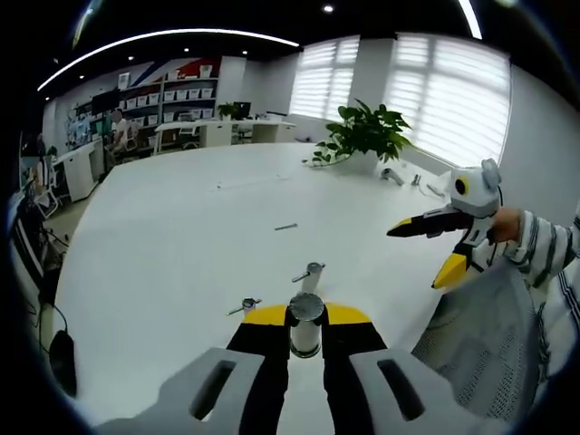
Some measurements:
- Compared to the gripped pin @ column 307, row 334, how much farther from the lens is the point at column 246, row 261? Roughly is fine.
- Looks like 199 millimetres.
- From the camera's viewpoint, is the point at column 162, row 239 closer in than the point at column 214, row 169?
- yes
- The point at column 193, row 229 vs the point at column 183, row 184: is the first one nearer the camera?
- yes
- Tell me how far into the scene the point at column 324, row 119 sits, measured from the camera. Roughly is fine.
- I'd estimate 3166 millimetres.
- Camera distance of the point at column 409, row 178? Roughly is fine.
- I'd estimate 1053 millimetres.
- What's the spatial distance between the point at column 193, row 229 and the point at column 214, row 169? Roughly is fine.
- The distance is about 392 millimetres.
